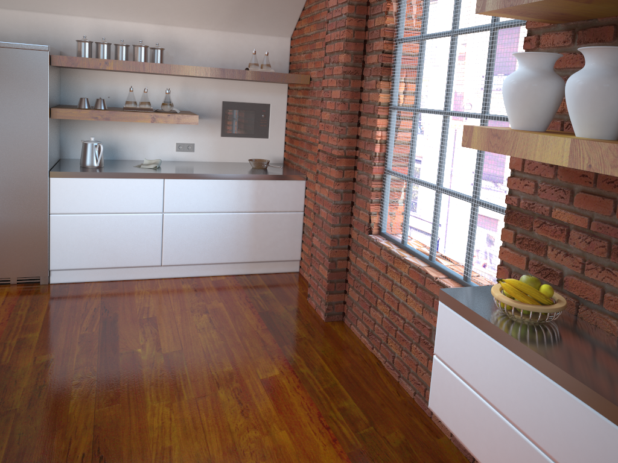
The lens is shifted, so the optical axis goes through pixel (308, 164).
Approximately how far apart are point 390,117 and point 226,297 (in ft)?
6.08

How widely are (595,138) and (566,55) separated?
20.4 inches

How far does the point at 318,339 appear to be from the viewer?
339 cm

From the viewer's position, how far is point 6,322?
335 cm

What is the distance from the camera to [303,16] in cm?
472

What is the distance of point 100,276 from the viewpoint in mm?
4125

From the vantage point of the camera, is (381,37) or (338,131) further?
(338,131)

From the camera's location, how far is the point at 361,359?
318 centimetres

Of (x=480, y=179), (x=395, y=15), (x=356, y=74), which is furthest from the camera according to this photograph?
(x=356, y=74)

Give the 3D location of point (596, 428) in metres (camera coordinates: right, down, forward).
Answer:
(0.71, 0.65, 1.31)

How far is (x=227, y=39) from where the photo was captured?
485 centimetres

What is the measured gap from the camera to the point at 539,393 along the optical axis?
4.89 feet

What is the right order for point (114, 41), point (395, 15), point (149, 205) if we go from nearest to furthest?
point (395, 15) → point (149, 205) → point (114, 41)

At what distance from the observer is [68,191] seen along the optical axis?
3.95 meters

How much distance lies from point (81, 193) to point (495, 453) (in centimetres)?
333

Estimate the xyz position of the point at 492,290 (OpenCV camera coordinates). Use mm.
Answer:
(616, 425, 1787)

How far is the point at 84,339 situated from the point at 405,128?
2292 mm

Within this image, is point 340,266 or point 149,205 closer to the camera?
point 340,266

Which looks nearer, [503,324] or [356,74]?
[503,324]

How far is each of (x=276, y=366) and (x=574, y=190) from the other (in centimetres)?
195

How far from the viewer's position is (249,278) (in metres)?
4.41

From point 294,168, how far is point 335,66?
1491mm

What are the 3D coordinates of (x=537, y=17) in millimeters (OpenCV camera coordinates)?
(773, -498, 1796)
